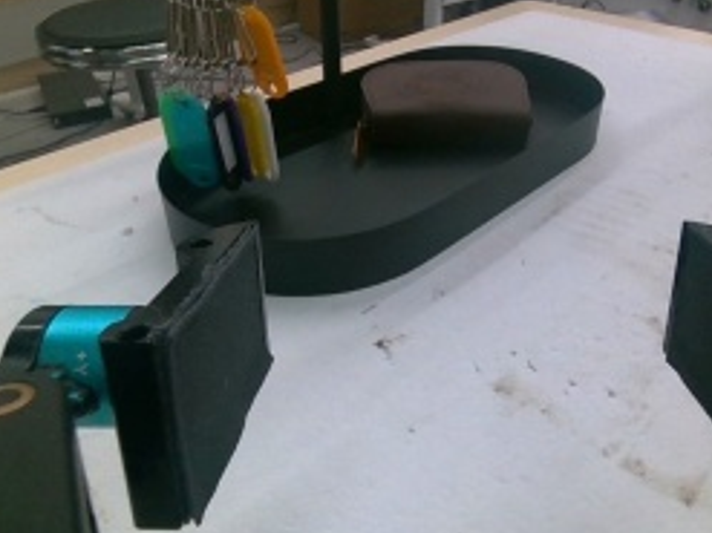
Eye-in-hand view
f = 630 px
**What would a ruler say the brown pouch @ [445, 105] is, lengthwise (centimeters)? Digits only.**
10.3

